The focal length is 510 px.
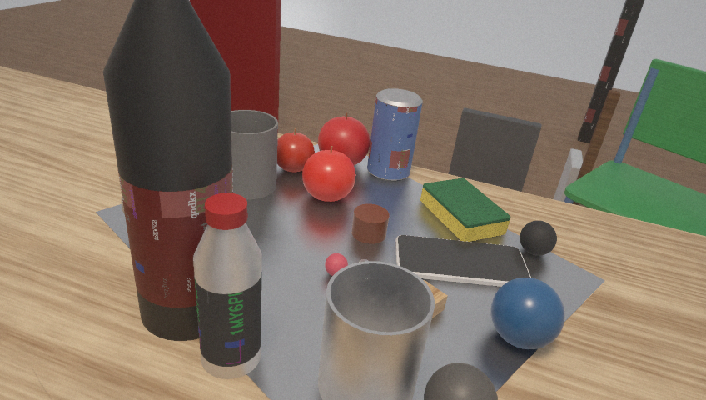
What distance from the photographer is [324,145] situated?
747mm

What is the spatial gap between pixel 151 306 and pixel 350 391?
0.189m

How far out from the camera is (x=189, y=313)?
443 mm

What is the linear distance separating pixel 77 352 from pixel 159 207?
0.532 feet

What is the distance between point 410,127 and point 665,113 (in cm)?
148.3

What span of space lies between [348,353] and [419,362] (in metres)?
0.061

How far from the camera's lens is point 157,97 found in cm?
34.1

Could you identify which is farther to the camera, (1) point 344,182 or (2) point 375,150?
(2) point 375,150

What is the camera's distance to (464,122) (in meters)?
2.542

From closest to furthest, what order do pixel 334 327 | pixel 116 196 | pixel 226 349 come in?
pixel 334 327 → pixel 226 349 → pixel 116 196

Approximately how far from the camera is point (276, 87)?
91.26 inches

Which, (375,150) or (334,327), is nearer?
(334,327)

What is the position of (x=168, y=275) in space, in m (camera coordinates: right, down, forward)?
(-0.151, 0.062, 0.419)

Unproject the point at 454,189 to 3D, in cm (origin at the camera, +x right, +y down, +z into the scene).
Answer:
(13.9, -1.4, 69.4)

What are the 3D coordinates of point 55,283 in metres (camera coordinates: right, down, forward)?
(-0.295, 0.083, 0.505)

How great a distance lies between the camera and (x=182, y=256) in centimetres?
41.1

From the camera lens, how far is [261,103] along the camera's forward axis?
2353 millimetres

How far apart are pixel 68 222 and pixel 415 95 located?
1.556 ft

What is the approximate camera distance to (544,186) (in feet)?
8.969

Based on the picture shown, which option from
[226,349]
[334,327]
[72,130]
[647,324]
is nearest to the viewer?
[334,327]

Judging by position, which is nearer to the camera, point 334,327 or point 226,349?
point 334,327

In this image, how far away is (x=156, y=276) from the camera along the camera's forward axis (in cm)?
42.1

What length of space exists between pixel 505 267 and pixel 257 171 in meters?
0.327
